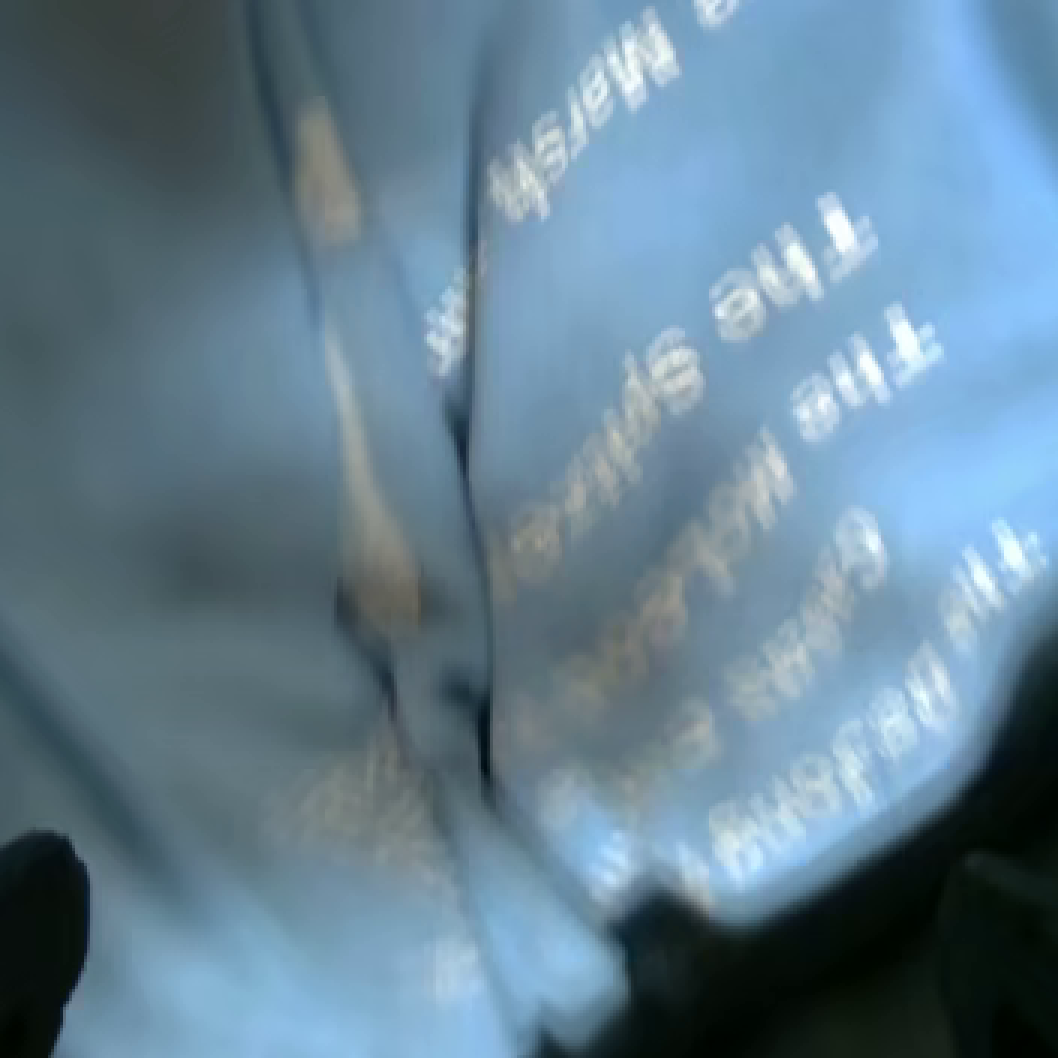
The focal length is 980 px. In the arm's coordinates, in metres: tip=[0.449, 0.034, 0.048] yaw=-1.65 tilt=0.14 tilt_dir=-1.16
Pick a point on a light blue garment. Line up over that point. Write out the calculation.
Light blue garment: at (205, 404)
Where the gripper would land: (465, 623)
Offset right in the image ≈ -0.035 m
Offset up in the image ≈ 0.034 m
Image right, in the arm's axes = (cos(yaw), sin(yaw)) = (cos(-1.65), sin(-1.65)) = (-0.079, -0.997)
Image up, in the arm's axes = (-sin(yaw), cos(yaw)) = (0.997, -0.079)
Move = offset right * image right + offset up * image up = -0.035 * (-0.079, -0.997) + 0.034 * (0.997, -0.079) = (0.037, 0.032) m
Goal = tip + move = (0.449, 0.034) + (0.037, 0.032) = (0.486, 0.066) m
Distance to move = sqrt(0.037^2 + 0.032^2) = 0.049 m
Already lined up (within 0.02 m)? 0.049 >= 0.02, so no
